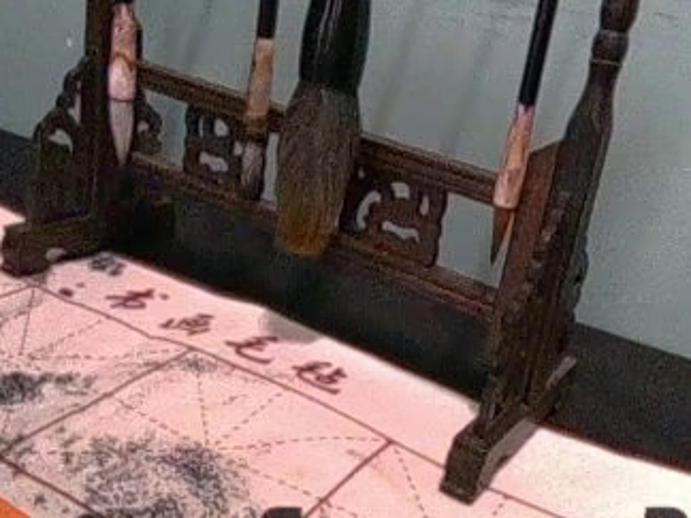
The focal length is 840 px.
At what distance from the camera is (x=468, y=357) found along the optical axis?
401 mm

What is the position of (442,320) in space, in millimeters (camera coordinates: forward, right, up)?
(433, 51, -32)

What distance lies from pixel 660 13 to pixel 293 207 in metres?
0.20

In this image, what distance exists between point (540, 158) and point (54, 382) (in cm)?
21.1

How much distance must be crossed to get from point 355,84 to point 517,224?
3.35 inches

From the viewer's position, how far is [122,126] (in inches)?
16.46

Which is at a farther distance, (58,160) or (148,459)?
(58,160)

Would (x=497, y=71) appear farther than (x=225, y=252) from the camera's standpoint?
No

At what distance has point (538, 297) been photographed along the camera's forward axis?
306mm

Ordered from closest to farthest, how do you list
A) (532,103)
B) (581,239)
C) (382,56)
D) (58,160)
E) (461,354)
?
(532,103) < (581,239) < (461,354) < (58,160) < (382,56)

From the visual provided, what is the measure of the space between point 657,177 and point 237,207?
20.9 cm

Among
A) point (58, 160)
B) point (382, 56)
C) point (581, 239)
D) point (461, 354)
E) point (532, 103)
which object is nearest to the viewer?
point (532, 103)

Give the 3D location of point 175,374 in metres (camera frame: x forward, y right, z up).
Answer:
(0.359, -0.070, -0.048)

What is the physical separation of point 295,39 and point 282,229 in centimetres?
19.0

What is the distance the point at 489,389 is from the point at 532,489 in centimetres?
4.6

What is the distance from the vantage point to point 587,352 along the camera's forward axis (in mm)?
423

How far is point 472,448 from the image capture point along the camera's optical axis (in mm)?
300

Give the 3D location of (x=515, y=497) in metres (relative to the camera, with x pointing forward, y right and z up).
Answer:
(0.308, 0.063, -0.089)

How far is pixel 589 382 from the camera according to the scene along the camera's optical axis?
395 mm

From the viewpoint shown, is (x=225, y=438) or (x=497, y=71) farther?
(x=497, y=71)

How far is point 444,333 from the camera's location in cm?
41.9

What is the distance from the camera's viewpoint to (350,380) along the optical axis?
1.215 feet

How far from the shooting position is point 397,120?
1.569ft
